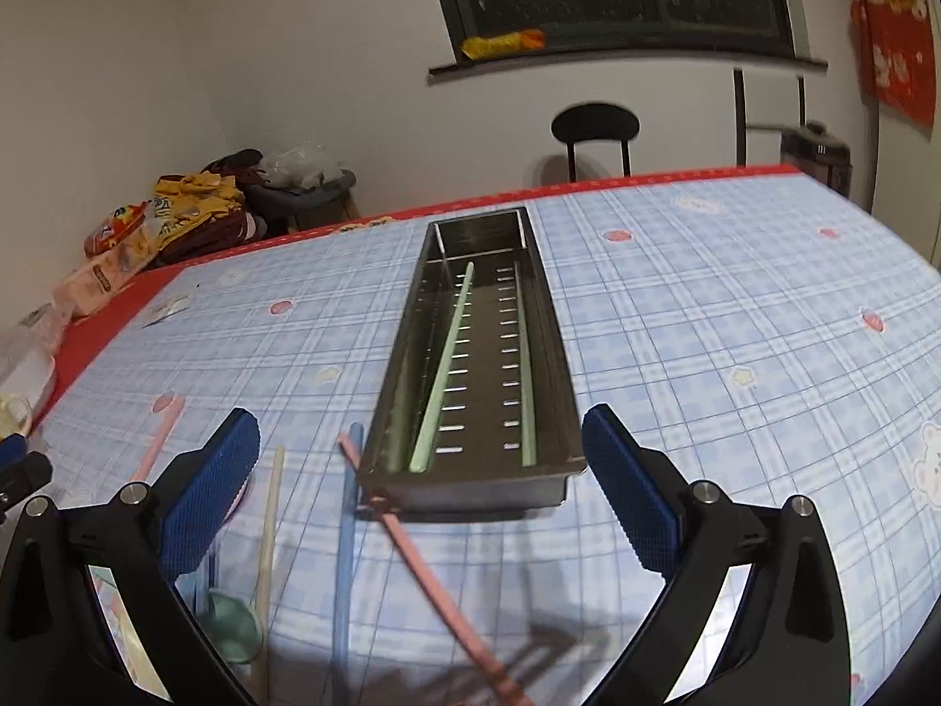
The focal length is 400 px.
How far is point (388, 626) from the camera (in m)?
0.129
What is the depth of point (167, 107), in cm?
96.7
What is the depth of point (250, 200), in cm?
100.8
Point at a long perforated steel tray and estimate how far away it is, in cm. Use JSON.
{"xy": [501, 430], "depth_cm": 21.1}
